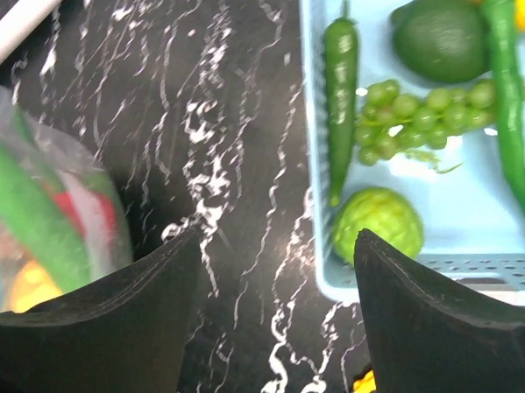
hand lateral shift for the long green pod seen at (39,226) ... 5.8 in to the left
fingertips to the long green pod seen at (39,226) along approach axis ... 2.0 in
